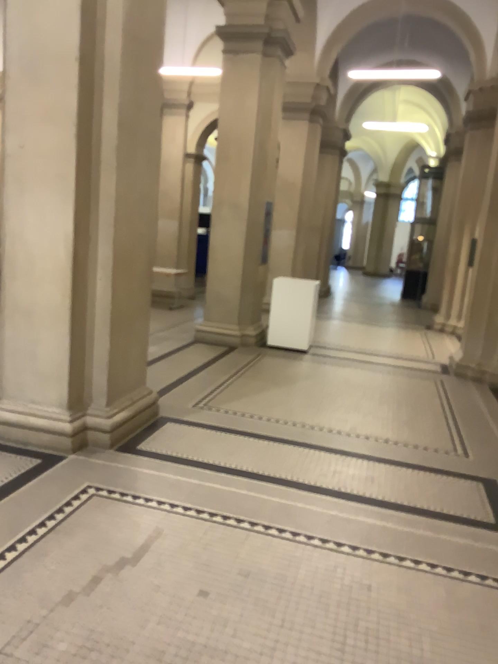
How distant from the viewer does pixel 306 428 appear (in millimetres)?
4562

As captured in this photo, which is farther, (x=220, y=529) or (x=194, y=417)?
(x=194, y=417)

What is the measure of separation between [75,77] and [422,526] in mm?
3480

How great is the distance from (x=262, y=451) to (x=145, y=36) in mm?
2994

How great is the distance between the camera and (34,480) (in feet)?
10.8

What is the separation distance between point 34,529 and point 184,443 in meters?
1.43

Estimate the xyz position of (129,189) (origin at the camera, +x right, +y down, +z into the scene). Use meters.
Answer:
(-0.86, -0.98, 3.93)

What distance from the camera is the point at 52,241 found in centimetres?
361

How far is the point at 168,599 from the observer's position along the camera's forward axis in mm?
2354

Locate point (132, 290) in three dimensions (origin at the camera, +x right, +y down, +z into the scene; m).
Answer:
(-0.89, -0.26, 4.18)

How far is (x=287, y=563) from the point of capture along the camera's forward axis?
8.86 ft

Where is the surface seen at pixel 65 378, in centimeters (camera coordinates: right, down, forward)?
(-126, 37, 373)

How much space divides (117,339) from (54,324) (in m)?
0.48

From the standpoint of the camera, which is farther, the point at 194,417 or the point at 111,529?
the point at 194,417

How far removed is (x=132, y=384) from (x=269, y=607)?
2318mm

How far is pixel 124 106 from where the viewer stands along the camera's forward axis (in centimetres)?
370

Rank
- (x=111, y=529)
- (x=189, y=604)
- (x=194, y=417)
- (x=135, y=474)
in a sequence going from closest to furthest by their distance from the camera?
(x=189, y=604)
(x=111, y=529)
(x=135, y=474)
(x=194, y=417)

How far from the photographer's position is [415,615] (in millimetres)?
2398

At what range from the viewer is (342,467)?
12.8 feet

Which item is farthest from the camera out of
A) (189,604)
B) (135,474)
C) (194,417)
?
(194,417)

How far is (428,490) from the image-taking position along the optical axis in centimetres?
364

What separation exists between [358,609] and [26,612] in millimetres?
1405
